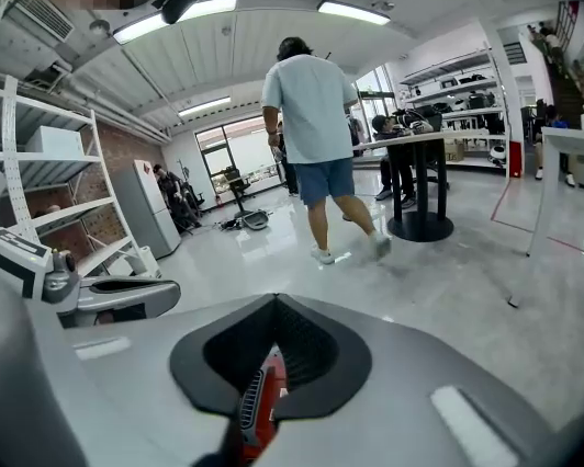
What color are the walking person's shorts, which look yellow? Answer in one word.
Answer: Blue
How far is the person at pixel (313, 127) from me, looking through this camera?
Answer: 0.73 metres.
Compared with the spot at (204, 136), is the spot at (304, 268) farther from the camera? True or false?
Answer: False.
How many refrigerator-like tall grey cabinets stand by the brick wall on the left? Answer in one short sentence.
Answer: There is one tall grey cabinet by the brick wall.
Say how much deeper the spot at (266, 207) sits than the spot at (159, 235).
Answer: 1.14 metres.
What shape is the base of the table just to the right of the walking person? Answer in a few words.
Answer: Round and flat
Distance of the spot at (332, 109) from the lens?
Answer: 0.72 metres.
